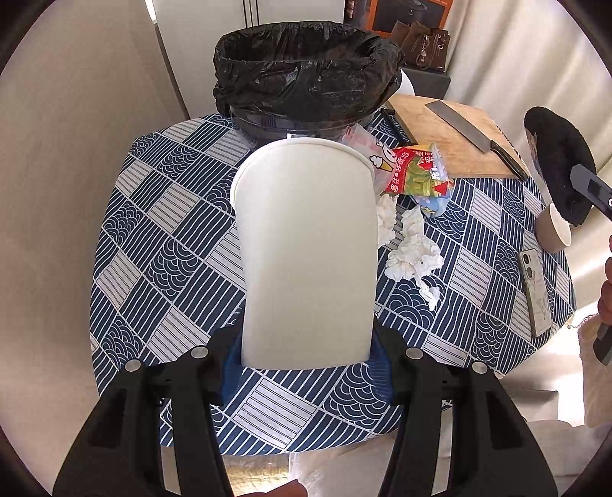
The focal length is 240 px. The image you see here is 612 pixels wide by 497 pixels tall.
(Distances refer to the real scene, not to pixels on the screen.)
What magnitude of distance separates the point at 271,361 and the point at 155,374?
4.4 cm

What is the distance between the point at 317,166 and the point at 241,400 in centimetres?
26.9

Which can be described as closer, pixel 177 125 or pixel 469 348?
pixel 469 348

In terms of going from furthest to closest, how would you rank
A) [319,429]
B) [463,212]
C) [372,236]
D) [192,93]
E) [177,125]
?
[192,93], [177,125], [463,212], [319,429], [372,236]

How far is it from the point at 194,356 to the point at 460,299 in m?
0.336

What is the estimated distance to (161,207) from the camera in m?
0.329

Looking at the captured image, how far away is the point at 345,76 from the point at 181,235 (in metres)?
0.298

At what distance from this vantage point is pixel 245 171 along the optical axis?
0.099 m

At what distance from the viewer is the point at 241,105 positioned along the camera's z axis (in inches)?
9.19

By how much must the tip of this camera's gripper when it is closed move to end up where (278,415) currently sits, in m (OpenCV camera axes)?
(-0.032, 0.162, 0.095)

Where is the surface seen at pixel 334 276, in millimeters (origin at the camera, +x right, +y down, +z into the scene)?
(10, 10, 82)

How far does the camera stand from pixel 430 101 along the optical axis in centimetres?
43.3

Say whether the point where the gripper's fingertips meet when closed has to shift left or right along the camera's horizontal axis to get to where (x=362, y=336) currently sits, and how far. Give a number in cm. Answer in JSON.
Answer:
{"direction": "right", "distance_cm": 2.2}

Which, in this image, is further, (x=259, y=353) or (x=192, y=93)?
(x=192, y=93)

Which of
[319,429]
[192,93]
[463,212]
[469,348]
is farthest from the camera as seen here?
[192,93]

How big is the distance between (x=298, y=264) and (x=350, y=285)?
0.069 feet

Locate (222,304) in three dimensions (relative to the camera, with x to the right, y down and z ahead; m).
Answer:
(-0.104, 0.069, 0.276)

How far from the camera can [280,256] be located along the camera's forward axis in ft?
0.265

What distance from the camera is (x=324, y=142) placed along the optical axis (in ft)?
0.301

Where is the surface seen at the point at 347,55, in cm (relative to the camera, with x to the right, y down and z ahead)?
(7.2, -33.1, 29.5)

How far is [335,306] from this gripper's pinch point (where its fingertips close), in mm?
53

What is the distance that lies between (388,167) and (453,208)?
184 mm

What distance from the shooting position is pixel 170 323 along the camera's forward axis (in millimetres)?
264

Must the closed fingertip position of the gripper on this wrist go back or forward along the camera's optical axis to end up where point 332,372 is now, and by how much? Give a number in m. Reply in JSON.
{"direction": "forward", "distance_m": 0.117}

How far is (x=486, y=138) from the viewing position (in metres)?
0.389

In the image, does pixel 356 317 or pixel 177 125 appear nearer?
pixel 356 317

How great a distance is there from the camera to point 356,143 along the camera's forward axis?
0.750 ft
